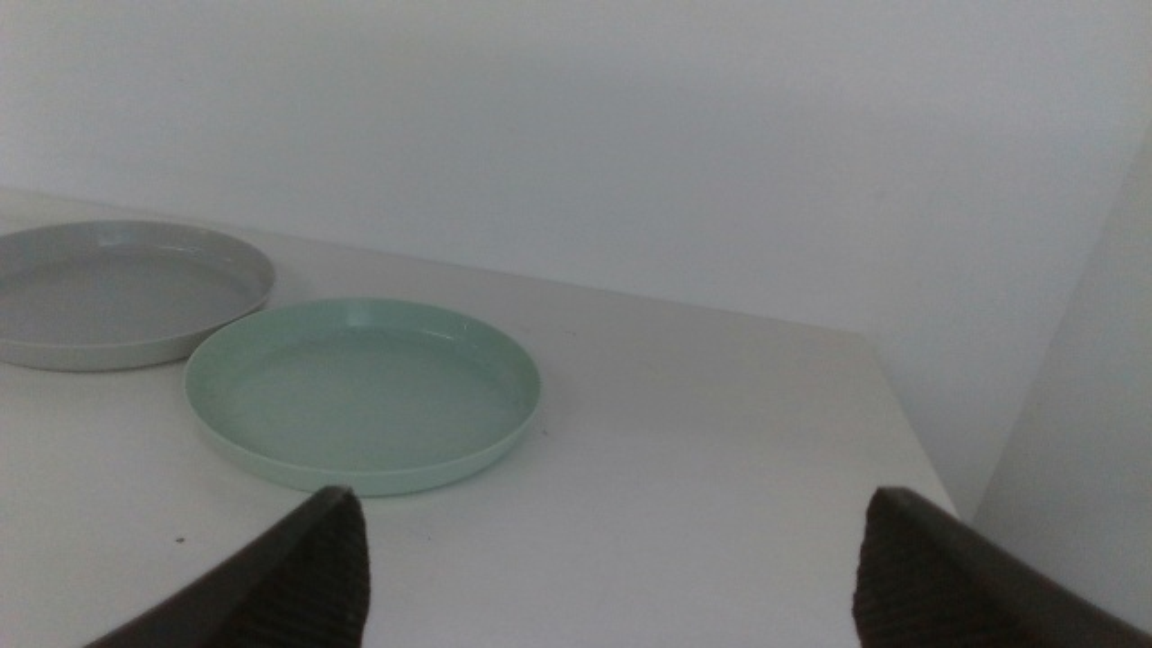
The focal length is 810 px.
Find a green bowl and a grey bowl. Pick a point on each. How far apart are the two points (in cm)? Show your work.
Green bowl: pixel (360, 391), depth ≈ 45.6 cm
Grey bowl: pixel (117, 288), depth ≈ 53.2 cm
Gap in the image plane ≈ 18.7 cm
Depth gap = 53.2 - 45.6 = 7.6 cm
Straight-line distance = √(gap in the image plane² + depth gap²) = √(18.7² + 7.6²) = 20.2 cm
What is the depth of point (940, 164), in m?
0.579
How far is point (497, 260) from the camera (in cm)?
64.5
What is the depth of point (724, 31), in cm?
55.6
